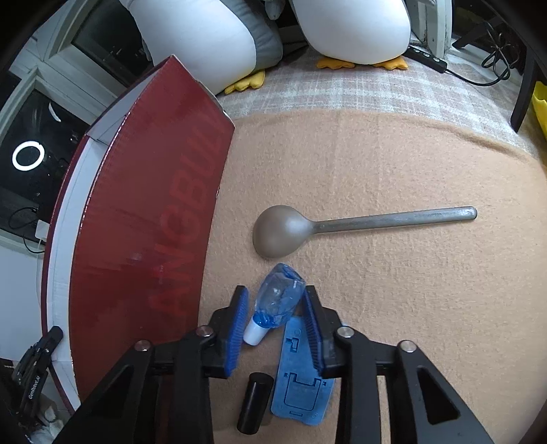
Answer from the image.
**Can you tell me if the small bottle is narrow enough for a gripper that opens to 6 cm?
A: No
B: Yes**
B

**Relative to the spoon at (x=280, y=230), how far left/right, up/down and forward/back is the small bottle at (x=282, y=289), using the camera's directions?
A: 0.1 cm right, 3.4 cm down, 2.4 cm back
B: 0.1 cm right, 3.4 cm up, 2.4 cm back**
A

